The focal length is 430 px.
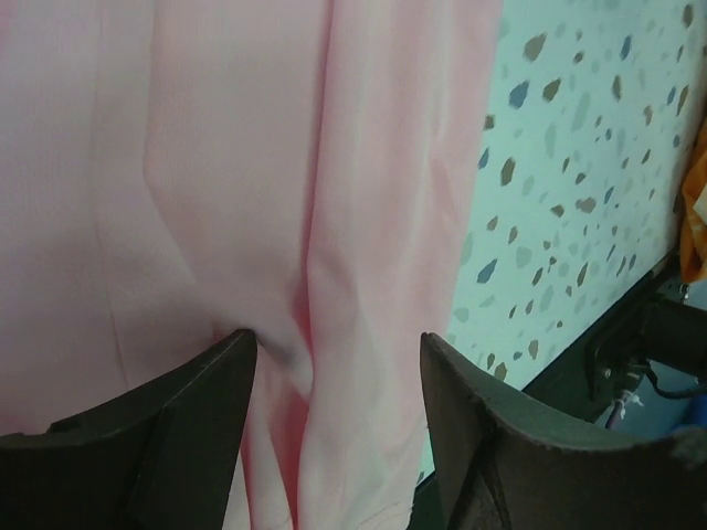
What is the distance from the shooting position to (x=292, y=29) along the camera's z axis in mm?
150

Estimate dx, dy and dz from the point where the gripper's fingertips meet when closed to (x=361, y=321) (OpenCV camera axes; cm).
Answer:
(0.9, 0.0, 5.3)

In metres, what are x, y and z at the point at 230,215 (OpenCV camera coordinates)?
(-0.046, -0.019, 0.153)

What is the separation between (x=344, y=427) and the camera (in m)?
0.206

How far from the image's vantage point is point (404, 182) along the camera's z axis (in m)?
0.204

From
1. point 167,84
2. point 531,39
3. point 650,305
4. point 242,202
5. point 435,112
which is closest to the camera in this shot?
point 167,84

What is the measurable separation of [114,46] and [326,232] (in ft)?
0.309

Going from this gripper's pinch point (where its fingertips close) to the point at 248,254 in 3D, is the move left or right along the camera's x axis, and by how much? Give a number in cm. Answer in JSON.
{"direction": "left", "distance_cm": 3.4}

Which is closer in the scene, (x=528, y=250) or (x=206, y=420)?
(x=206, y=420)

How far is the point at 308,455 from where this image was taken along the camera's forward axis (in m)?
0.194

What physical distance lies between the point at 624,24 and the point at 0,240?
356 mm

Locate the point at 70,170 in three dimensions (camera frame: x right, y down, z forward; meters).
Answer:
(-0.084, -0.028, 0.124)

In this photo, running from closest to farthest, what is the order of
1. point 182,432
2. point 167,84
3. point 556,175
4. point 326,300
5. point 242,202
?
point 182,432 → point 167,84 → point 242,202 → point 326,300 → point 556,175

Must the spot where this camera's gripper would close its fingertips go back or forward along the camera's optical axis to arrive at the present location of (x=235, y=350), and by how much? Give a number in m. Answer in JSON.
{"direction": "back", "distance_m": 0.026}

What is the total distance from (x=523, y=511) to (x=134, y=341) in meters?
0.127

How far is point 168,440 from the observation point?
7.9 centimetres

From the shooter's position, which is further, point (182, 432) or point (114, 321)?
point (114, 321)

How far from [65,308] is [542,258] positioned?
279 millimetres

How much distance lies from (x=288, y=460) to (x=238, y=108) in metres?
0.146

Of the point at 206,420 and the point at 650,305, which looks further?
the point at 650,305

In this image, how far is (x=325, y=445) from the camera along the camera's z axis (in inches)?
7.85

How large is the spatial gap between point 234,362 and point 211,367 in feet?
0.056

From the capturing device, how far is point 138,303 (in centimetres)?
13.9

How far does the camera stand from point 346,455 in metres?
0.209

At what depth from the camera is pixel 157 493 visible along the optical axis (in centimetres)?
7.5

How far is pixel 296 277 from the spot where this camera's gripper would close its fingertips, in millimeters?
39

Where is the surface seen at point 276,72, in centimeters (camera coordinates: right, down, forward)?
(-3.0, -7.0, 15.3)
